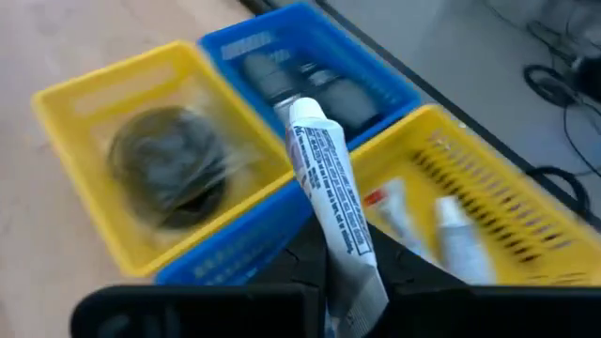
The real width of the yellow bin near column 83, row 147 is roughly one hundred thirteen millimetres.
In the comparison between the blue bin near column 300, row 75 and the white mini tube near column 324, row 178, the closer to the camera is the white mini tube.
